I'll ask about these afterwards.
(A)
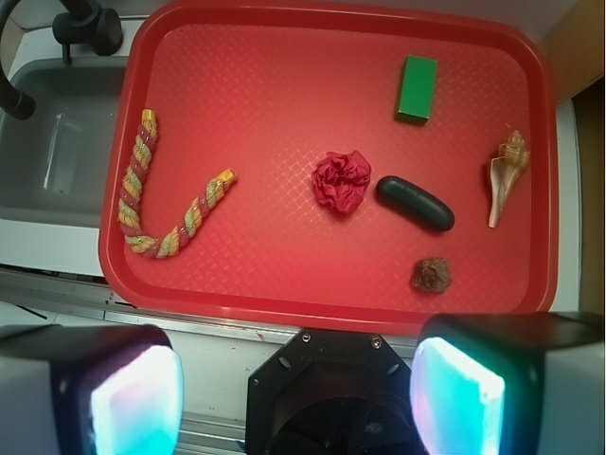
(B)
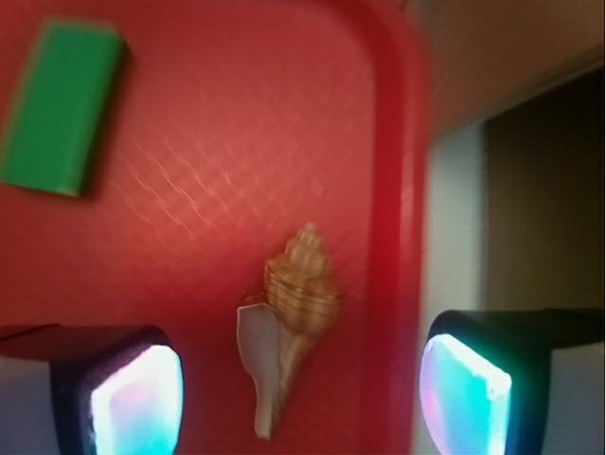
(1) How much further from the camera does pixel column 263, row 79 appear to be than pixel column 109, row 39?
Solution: About 23 millimetres
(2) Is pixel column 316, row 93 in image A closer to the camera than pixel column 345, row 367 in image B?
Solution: No
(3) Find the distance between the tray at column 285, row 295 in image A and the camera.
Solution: About 303 millimetres
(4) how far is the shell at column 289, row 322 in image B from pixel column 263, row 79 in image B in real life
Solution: About 101 millimetres
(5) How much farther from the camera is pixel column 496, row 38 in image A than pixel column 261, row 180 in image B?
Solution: 170 millimetres
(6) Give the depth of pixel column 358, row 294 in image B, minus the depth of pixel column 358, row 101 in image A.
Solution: -182 millimetres
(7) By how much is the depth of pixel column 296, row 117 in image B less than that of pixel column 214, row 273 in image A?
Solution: 173 millimetres
